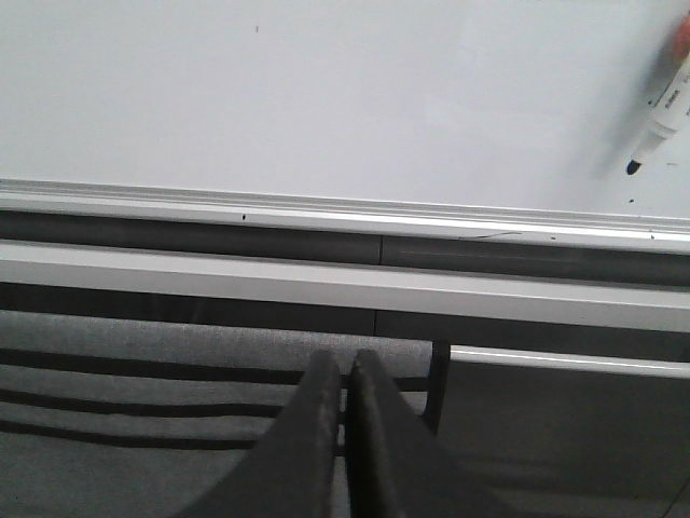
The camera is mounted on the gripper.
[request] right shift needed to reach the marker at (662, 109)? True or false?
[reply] true
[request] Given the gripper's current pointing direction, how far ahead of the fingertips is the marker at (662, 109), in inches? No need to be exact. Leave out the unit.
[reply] 6
